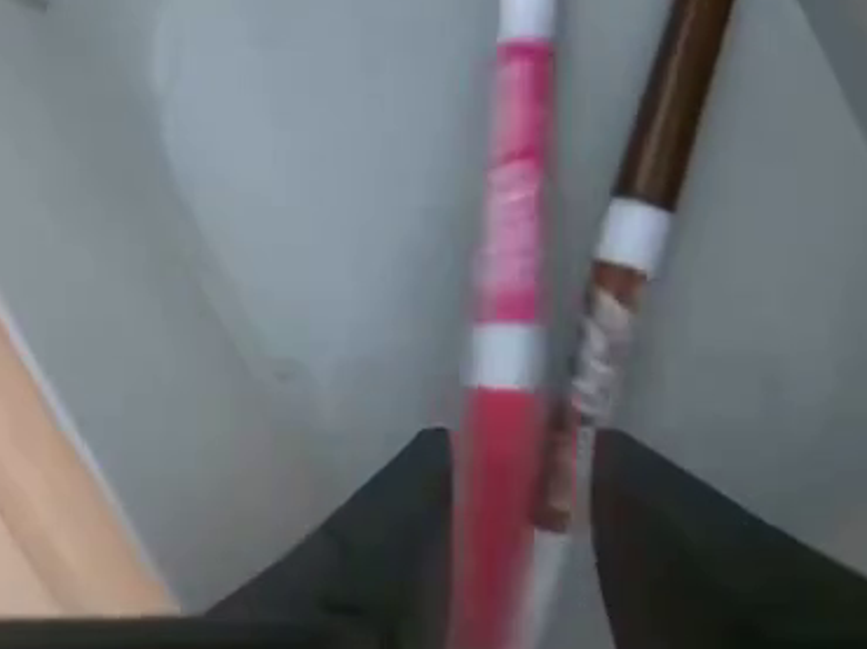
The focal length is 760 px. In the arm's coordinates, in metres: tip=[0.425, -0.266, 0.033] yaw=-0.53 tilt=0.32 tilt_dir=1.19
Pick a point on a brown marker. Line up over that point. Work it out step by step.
Brown marker: pixel (636, 214)
Where the gripper would land: (521, 437)
Offset right in the image ≈ 0.020 m
Offset up in the image ≈ 0.039 m
Image right, in the arm's axes = (cos(yaw), sin(yaw)) = (cos(-0.53), sin(-0.53)) = (0.863, -0.506)
Image up, in the arm's axes = (-sin(yaw), cos(yaw)) = (0.506, 0.863)
Move = offset right × image right + offset up × image up = 0.020 × (0.863, -0.506) + 0.039 × (0.506, 0.863) = (0.037, 0.024) m
New position = tip + move = (0.425, -0.266) + (0.037, 0.024) = (0.462, -0.242) m
Distance to move = √(0.037² + 0.024²) = 0.044 m
Lined up to begin with (within 0.02 m)? 0.044 ≥ 0.02, so no
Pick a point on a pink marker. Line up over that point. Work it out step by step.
Pink marker: pixel (504, 378)
Where the gripper would land: (521, 437)
Offset right in the image ≈ -0.003 m
Offset up in the image ≈ 0.010 m
Image right, in the arm's axes = (cos(yaw), sin(yaw)) = (cos(-0.53), sin(-0.53)) = (0.863, -0.506)
Image up, in the arm's axes = (-sin(yaw), cos(yaw)) = (0.506, 0.863)
Move = offset right × image right + offset up × image up = -0.003 × (0.863, -0.506) + 0.010 × (0.506, 0.863) = (0.002, 0.010) m
New position = tip + move = (0.425, -0.266) + (0.002, 0.010) = (0.427, -0.256) m
Distance to move = √(0.002² + 0.010²) = 0.010 m
Lined up to begin with (within 0.02 m)? 0.010 < 0.02, so yes
